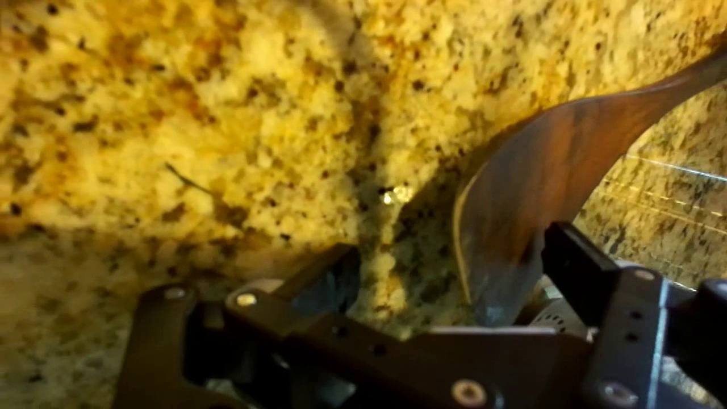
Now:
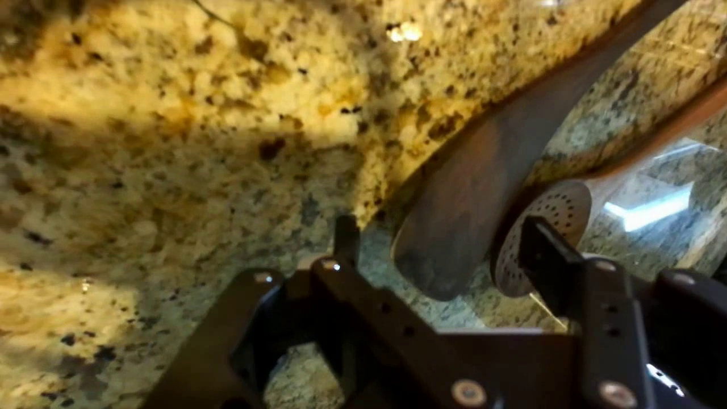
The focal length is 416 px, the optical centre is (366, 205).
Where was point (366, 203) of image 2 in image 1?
hidden
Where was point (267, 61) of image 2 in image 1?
[246, 227]
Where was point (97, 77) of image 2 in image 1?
[35, 251]
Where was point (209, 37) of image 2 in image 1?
[180, 204]
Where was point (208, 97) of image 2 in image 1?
[171, 268]
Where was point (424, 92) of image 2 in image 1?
[417, 254]
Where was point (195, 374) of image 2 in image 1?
on the gripper
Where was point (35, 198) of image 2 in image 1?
out of view
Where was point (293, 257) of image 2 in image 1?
out of view
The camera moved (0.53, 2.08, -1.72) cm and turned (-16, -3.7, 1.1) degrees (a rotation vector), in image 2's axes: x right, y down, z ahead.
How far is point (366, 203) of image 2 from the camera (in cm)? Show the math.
In image 1: hidden, so can't triangulate
Estimated depth ~ 19.4 cm
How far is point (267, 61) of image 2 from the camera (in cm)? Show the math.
In image 1: (246, 227)
Lens distortion: small
Corrected for the turn = (246, 227) rotated by (16, 3.7, -1.1) degrees = (272, 112)
Disparity in y = 112 - 61 = 51 px
Pixels from centre = 112 - 205 = -93 px
Depth = (focal length * move down - pixels from centre * move ahead) / disparity = (416 * 2.08 - (-93) * (-1.72)) / 51 = (865.28 - 159.96) / 51 = 705.32 / 51 = 13.8 cm
